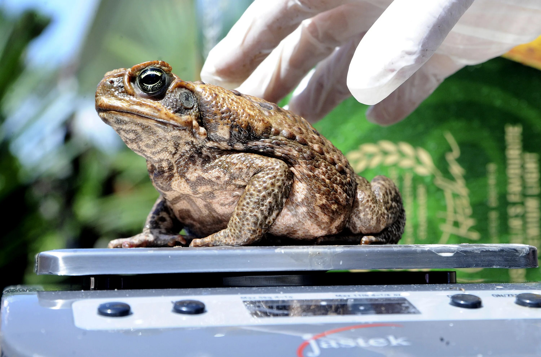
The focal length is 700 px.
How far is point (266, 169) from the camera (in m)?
0.236
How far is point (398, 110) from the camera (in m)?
0.350
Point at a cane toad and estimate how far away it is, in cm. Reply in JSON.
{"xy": [238, 166], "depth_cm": 23.9}
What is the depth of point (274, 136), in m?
0.246
